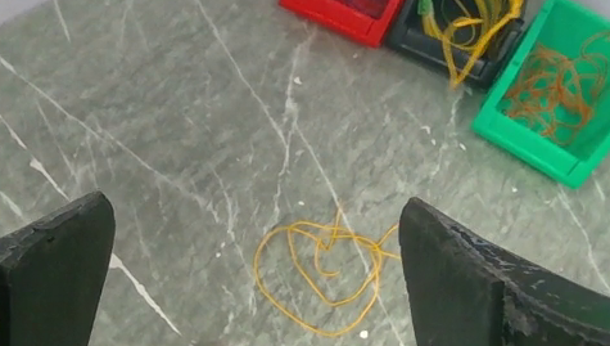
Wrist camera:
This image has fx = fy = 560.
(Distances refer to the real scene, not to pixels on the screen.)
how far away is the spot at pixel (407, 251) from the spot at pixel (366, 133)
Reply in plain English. Somewhere around 45.0 cm.
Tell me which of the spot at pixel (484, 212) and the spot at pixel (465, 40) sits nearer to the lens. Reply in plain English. The nearer one is the spot at pixel (484, 212).
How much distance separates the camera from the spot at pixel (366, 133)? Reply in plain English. Roughly 58.4 cm.
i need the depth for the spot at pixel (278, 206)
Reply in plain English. Maybe 53.3 cm.
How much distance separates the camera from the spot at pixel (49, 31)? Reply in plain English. Depth: 57.2 cm.
